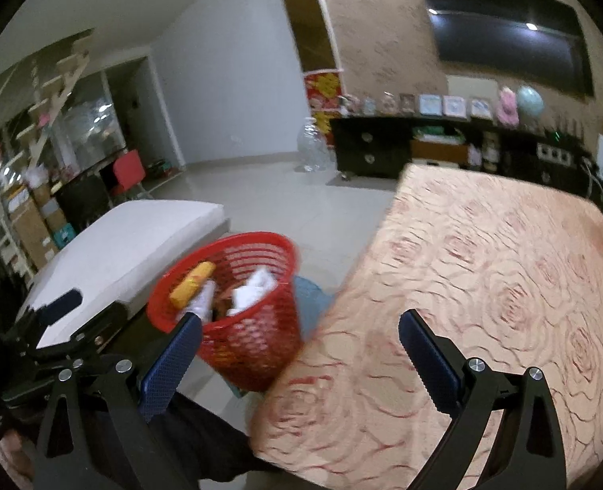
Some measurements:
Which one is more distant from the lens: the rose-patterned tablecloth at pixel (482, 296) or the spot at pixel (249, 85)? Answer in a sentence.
Checking the rose-patterned tablecloth at pixel (482, 296) against the spot at pixel (249, 85), the farther from the camera turns out to be the spot at pixel (249, 85).
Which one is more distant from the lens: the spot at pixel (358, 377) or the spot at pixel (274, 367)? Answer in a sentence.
Checking the spot at pixel (358, 377) against the spot at pixel (274, 367), the farther from the camera turns out to be the spot at pixel (274, 367).
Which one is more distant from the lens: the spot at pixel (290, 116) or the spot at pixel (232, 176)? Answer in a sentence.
Checking the spot at pixel (290, 116) against the spot at pixel (232, 176), the farther from the camera turns out to be the spot at pixel (232, 176).
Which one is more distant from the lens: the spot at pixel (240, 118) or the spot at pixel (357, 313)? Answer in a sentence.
Checking the spot at pixel (240, 118) against the spot at pixel (357, 313), the farther from the camera turns out to be the spot at pixel (240, 118).
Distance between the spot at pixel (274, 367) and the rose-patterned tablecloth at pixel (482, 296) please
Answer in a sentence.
Taking depth into account, the spot at pixel (274, 367) and the rose-patterned tablecloth at pixel (482, 296) are 11.5 in apart.
